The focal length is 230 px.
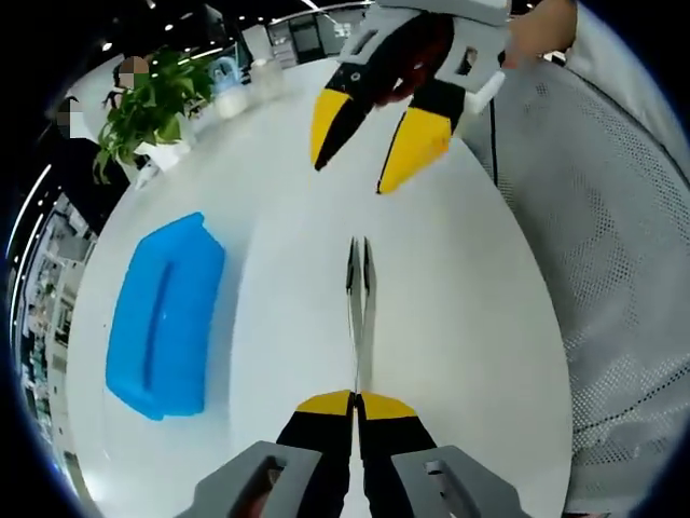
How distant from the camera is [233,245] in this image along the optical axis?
20.5 centimetres

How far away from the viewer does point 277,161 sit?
0.869 feet

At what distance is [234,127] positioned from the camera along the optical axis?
40.2 centimetres

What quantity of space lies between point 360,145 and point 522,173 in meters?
0.20

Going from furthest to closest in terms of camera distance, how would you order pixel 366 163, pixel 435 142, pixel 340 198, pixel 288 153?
pixel 288 153 > pixel 366 163 > pixel 340 198 > pixel 435 142

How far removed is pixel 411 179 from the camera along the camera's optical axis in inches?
8.09

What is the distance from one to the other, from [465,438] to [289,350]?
13.3cm

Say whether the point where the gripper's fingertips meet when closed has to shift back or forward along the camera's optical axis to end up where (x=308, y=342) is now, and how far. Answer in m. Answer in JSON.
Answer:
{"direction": "forward", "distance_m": 0.034}

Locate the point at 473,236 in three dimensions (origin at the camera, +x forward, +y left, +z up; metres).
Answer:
(0.166, -0.096, 0.034)

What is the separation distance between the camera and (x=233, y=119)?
0.45m

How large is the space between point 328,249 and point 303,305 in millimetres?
50

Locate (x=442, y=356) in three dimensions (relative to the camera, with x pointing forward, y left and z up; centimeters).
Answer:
(13.2, -5.5, -5.0)

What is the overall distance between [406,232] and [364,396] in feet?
0.42

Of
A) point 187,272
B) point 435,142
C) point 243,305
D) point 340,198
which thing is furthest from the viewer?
point 340,198

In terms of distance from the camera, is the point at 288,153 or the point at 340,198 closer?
the point at 340,198

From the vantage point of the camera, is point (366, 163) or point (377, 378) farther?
point (366, 163)

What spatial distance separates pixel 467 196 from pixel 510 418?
188 millimetres

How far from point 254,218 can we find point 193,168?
306mm

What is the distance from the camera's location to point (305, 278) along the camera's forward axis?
0.17m

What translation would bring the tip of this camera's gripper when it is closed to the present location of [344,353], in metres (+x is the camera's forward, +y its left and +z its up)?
(0.028, 0.011, 0.010)

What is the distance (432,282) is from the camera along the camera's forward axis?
0.16 m

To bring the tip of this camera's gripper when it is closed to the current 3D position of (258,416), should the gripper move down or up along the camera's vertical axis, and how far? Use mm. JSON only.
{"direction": "down", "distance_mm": 39}

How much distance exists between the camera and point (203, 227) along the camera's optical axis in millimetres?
164

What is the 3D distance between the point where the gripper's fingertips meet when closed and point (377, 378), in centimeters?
2.0

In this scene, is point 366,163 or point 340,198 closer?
point 340,198

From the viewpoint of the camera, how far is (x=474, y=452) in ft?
0.32

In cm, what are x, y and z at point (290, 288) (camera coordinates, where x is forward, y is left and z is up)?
(17.2, 5.1, -0.8)
